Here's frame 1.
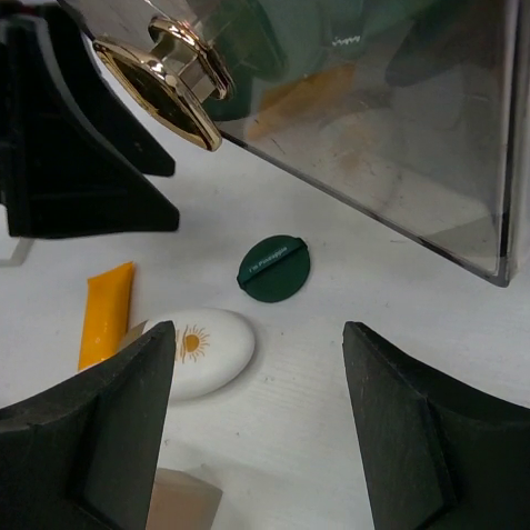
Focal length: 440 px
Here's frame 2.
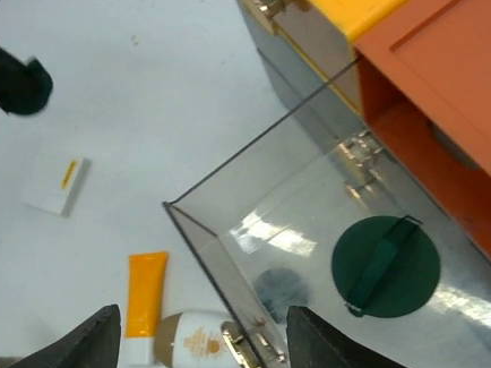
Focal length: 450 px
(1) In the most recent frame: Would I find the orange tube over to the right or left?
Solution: Left.
